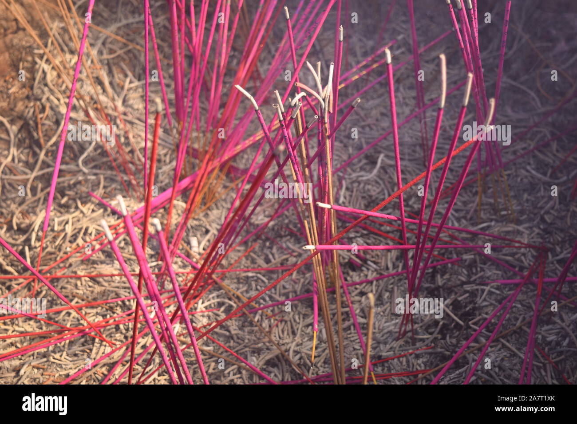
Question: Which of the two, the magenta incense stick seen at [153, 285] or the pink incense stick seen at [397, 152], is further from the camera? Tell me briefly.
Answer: The pink incense stick is the more distant one.

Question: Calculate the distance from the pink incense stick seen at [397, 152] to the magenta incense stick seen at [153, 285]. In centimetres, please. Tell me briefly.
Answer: Estimated: 24.2 centimetres.

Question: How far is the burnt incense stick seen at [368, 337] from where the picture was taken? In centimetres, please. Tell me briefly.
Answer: About 40.1 centimetres.

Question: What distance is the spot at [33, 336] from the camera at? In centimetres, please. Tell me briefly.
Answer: 65.8 centimetres.

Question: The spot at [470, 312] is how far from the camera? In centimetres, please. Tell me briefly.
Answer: 65.7 centimetres or so.

